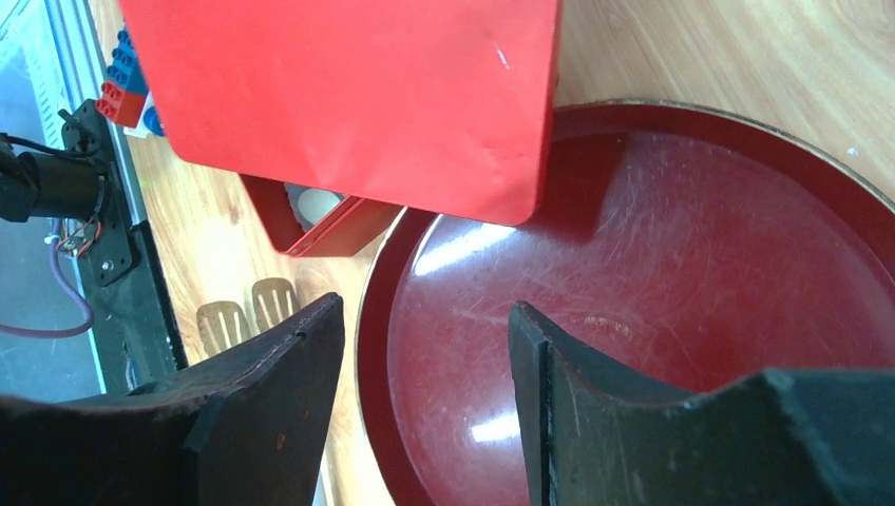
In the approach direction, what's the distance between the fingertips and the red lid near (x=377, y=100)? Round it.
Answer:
approximately 9 cm
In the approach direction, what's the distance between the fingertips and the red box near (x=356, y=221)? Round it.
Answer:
approximately 11 cm
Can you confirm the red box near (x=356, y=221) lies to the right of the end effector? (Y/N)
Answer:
N
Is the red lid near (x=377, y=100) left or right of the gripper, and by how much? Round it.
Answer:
left 2 cm
